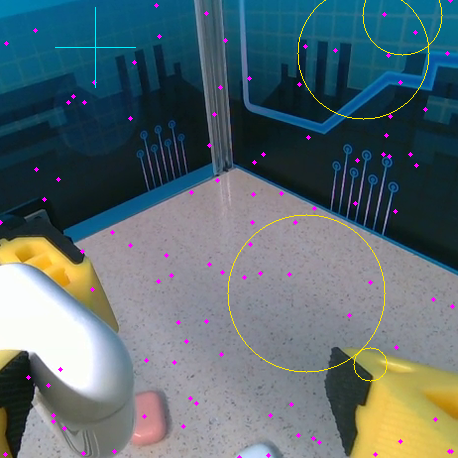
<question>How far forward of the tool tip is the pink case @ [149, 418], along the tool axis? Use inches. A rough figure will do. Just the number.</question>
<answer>9</answer>
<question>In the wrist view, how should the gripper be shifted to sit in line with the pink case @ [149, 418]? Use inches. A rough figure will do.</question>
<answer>left: 1, down: 13</answer>
